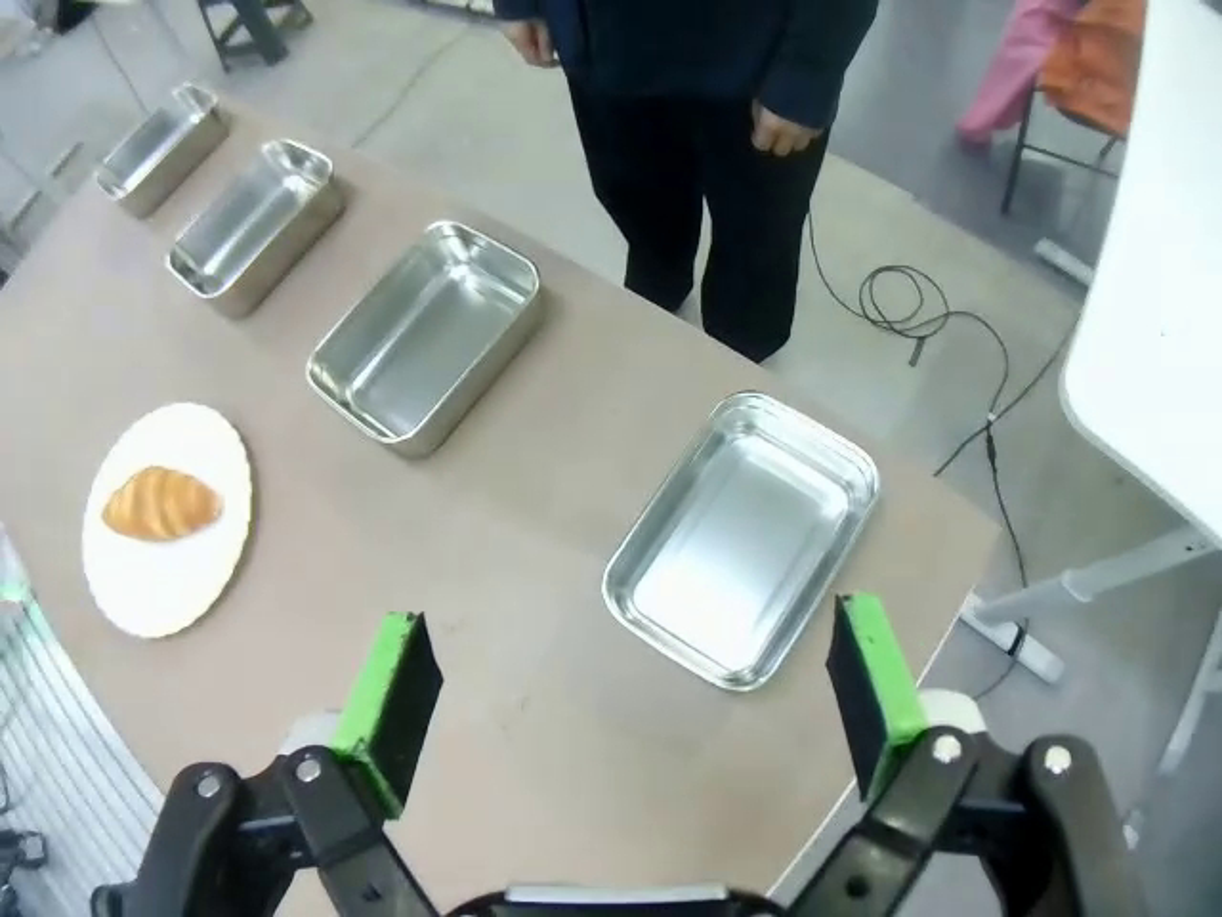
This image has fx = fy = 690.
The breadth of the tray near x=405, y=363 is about 188 millimetres.
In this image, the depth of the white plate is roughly 517 millimetres.
